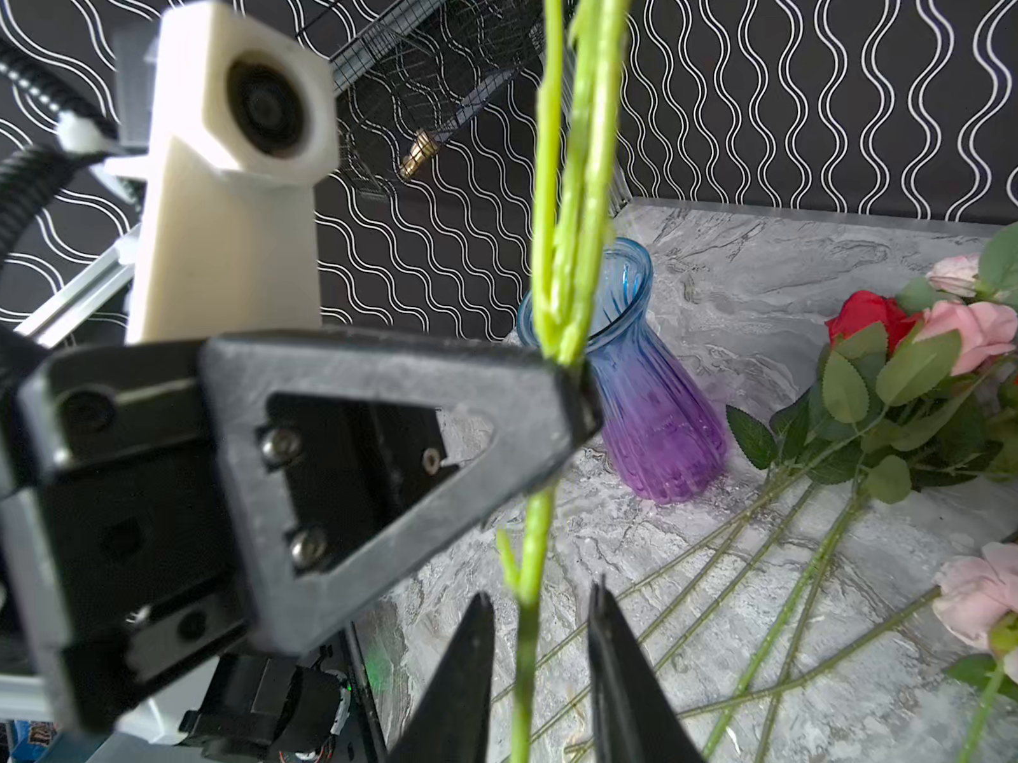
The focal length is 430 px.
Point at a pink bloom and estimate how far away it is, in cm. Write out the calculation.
Location: (989, 322)
Endpoints: (965, 372), (967, 305)
Apparent size = √((967 − 965)² + (372 − 305)²) = 67 px
Real size ≈ 4.2 cm
Distance = focal length × real size ÷ apparent size = 430 × 4.2 ÷ 67 = 27.0 cm
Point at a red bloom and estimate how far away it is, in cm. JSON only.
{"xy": [865, 308], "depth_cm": 33.0}
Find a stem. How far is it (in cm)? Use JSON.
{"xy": [997, 674], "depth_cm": 22.8}
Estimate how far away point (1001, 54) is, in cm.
34.4
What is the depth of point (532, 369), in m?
0.071
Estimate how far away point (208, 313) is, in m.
0.110
